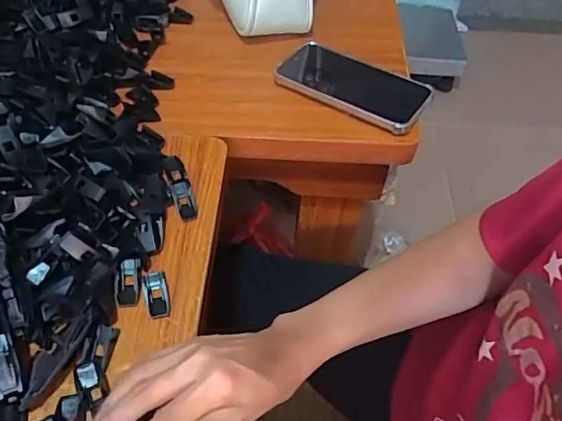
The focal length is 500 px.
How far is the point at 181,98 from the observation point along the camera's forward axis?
0.56m

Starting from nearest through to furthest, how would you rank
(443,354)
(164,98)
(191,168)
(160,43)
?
(443,354) < (191,168) < (164,98) < (160,43)

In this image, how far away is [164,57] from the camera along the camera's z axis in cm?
60.1

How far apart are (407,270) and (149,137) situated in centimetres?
29.1

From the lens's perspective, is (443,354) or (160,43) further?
(160,43)

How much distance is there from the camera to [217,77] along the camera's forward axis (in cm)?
58.6

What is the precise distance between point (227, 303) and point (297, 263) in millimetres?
108

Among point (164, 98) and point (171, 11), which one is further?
point (171, 11)

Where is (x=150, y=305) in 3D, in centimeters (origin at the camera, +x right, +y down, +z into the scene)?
(-10.5, 7.7, 39.4)

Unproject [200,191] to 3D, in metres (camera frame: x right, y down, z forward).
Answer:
(-0.077, -0.018, 0.469)

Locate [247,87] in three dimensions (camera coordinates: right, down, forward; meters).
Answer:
(-0.039, -0.143, 0.575)

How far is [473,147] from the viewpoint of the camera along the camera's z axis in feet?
4.92

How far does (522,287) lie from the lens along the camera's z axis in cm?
31.8

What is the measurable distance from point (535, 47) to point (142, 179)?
62.04 inches

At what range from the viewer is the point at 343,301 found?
38.4 centimetres

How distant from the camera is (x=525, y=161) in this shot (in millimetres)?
1489

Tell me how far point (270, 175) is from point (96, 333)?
287 mm

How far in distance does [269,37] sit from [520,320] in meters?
0.45

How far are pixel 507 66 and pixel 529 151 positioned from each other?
29.6 centimetres

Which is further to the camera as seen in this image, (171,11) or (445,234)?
(171,11)

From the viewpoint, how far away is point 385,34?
2.074 ft

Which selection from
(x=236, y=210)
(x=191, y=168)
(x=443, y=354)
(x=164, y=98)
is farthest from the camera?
(x=236, y=210)

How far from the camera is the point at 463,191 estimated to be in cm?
149.3
